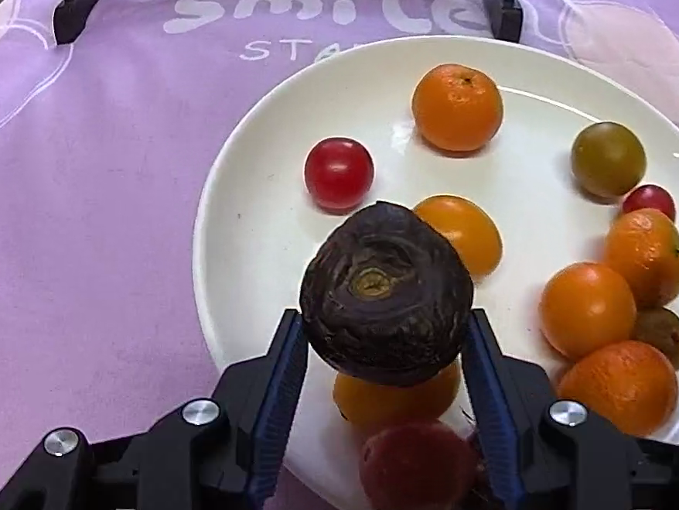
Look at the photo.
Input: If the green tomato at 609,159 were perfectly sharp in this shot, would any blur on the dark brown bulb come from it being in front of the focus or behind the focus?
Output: in front of the focus
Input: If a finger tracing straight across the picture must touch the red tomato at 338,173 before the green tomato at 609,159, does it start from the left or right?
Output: left
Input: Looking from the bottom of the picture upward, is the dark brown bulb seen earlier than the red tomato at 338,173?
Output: yes
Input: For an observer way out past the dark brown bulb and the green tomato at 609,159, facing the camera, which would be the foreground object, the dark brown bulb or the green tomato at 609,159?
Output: the green tomato
